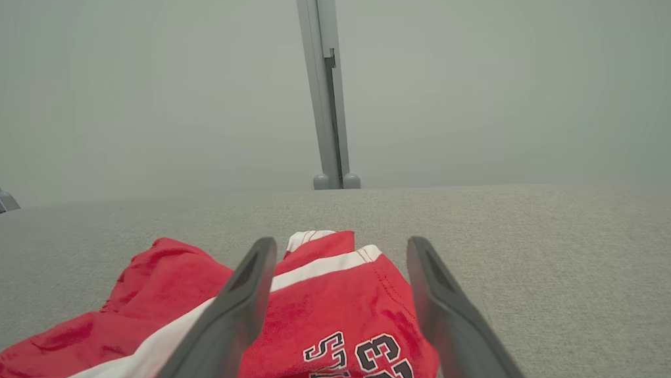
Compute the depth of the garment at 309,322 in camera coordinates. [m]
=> Roughly 0.189 m
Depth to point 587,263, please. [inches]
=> Roughly 10.4 in
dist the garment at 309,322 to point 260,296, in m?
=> Roughly 0.118 m
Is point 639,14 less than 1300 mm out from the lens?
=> Yes
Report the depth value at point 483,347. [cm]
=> Roughly 6.5 cm
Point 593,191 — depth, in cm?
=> Roughly 37.7 cm
